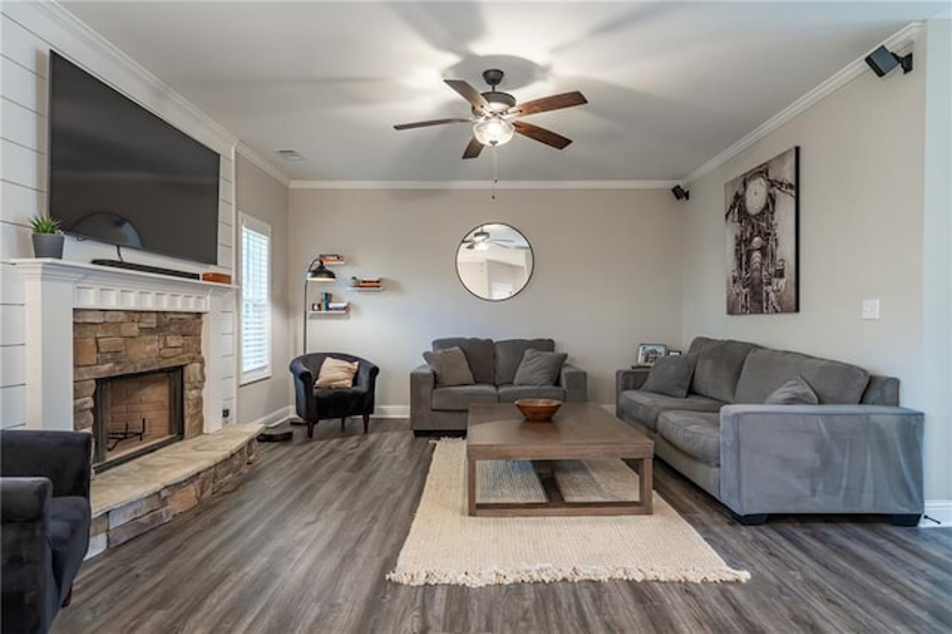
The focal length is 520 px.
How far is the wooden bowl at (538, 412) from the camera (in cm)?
355.5
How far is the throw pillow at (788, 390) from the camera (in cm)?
311.8
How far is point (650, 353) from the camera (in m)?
5.949
